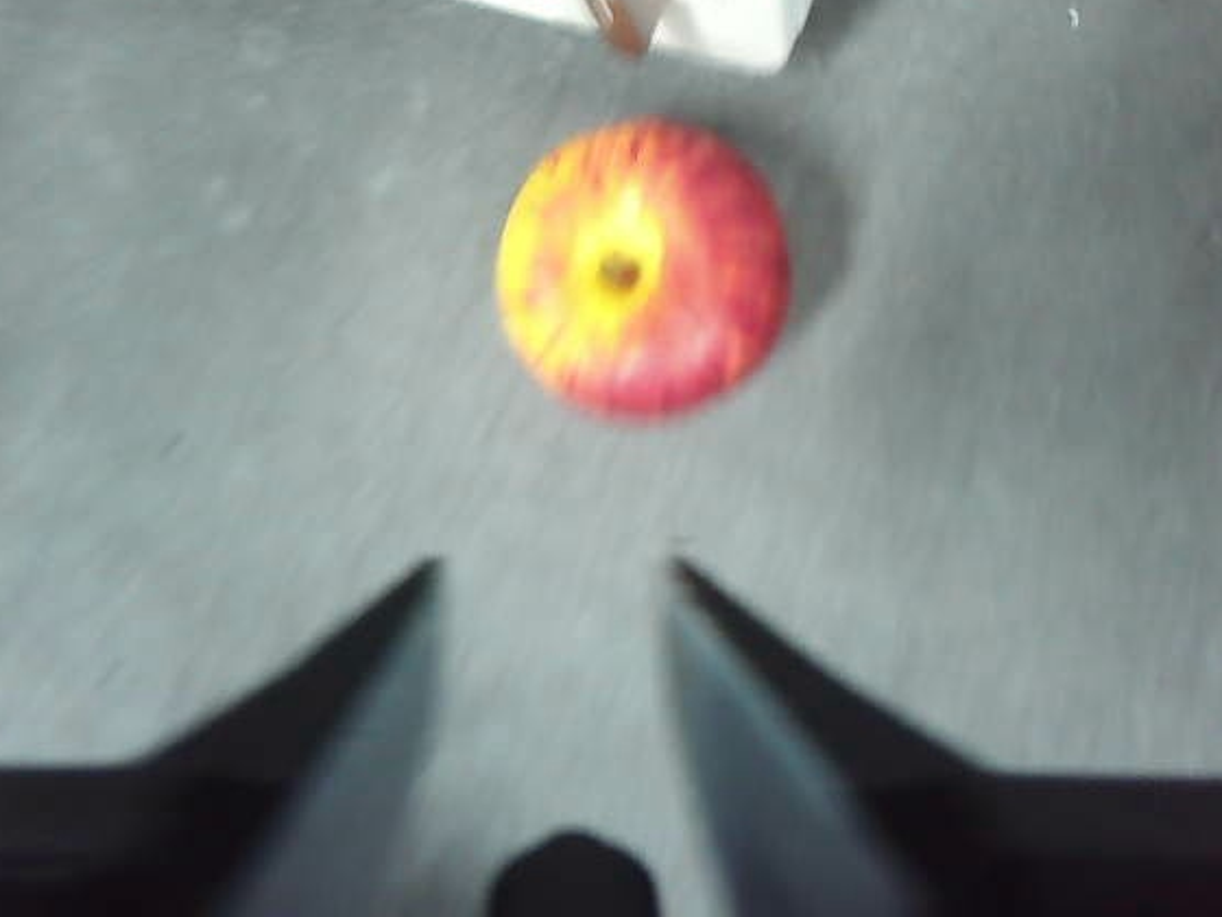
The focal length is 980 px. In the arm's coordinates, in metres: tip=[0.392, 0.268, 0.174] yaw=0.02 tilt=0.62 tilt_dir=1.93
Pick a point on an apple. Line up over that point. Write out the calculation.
Apple: at (642, 267)
Spot straight below the gripper: (674, 590)
Offset right in the picture ≈ -0.001 m
Offset up in the picture ≈ 0.074 m
Picture right, in the arm's axes = (cos(yaw), sin(yaw)) = (cos(0.02), sin(0.02)) = (1.000, 0.020)
Picture up, in the arm's axes = (-sin(yaw), cos(yaw)) = (-0.020, 1.000)
Move = offset right × picture right + offset up × picture up = -0.001 × (1.000, 0.020) + 0.074 × (-0.020, 1.000) = (-0.002, 0.074) m
New position = tip + move = (0.392, 0.268) + (-0.002, 0.074) = (0.390, 0.342) m
Length of the move = √((-0.002)² + 0.074²) = 0.074 m
Lined up before moving (within 0.02 m)? 0.074 ≥ 0.02, so no
